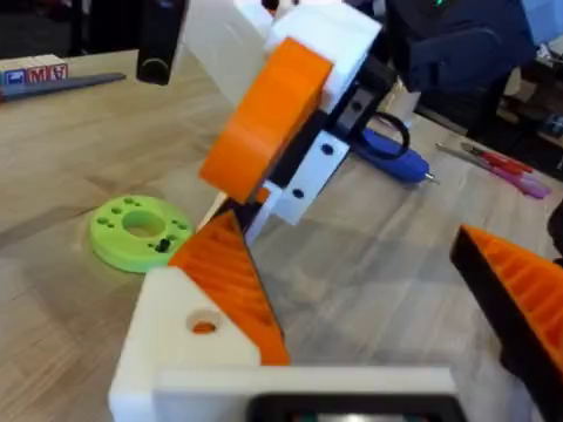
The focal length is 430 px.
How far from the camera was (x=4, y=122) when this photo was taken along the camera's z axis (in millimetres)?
468

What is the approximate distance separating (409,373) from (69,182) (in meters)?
0.413

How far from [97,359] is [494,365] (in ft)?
1.115

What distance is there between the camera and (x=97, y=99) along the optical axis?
0.577m

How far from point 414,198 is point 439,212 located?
0.038m

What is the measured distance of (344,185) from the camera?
1.912 ft

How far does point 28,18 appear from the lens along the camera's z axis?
2.974 meters

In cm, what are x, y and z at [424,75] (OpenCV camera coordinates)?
(9.6, -9.2, 29.7)

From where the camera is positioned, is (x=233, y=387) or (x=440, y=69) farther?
(x=440, y=69)

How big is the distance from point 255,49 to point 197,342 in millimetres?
194

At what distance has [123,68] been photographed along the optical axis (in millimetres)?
681

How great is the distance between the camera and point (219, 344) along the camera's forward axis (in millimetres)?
102

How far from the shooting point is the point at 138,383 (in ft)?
0.300

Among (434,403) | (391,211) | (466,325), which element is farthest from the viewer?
(391,211)

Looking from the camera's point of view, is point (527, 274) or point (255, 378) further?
point (527, 274)

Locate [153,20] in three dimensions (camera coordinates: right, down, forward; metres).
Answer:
(-0.091, -0.135, 0.300)

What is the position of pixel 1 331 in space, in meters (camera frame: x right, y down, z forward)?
(-0.189, 0.081, 0.278)

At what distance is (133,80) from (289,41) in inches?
23.30

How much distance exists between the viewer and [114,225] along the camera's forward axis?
363 mm

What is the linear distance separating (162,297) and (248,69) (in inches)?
7.08

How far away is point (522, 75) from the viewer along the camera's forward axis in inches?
77.25

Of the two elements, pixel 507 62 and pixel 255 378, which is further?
pixel 507 62

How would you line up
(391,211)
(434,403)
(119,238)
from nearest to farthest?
(434,403) < (119,238) < (391,211)
